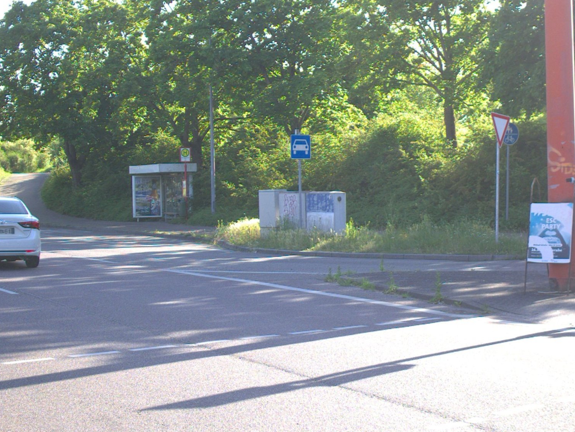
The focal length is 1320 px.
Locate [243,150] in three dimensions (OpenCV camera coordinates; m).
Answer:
(-1.83, -2.69, 54.64)

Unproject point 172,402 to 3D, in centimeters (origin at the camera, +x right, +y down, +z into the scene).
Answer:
(-82, 131, 935)

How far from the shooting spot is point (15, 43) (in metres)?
64.7

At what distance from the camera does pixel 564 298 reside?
17.4 metres

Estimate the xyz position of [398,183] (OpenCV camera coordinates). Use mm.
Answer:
(3457, -1012, 41133)

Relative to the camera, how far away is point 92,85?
62.3 m

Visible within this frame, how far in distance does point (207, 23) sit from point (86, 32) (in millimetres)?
16300

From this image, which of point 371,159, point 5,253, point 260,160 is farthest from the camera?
point 260,160

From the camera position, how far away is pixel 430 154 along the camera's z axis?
133 feet

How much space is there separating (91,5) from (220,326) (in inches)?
1987

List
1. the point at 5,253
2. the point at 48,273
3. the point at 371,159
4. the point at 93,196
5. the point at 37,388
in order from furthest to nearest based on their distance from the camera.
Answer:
1. the point at 93,196
2. the point at 371,159
3. the point at 5,253
4. the point at 48,273
5. the point at 37,388

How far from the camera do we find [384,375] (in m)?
10.6

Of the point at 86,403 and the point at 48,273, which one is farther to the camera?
the point at 48,273

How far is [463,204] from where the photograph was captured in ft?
121

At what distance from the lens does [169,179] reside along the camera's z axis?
5931cm

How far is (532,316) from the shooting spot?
52.2 ft

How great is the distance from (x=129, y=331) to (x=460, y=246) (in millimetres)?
15485

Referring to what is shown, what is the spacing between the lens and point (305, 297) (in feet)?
59.9

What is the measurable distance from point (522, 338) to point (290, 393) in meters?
4.18

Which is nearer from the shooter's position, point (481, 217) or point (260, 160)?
point (481, 217)

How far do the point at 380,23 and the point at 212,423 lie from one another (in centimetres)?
3113

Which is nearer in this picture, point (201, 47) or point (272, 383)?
point (272, 383)

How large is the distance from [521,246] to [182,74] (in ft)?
77.7
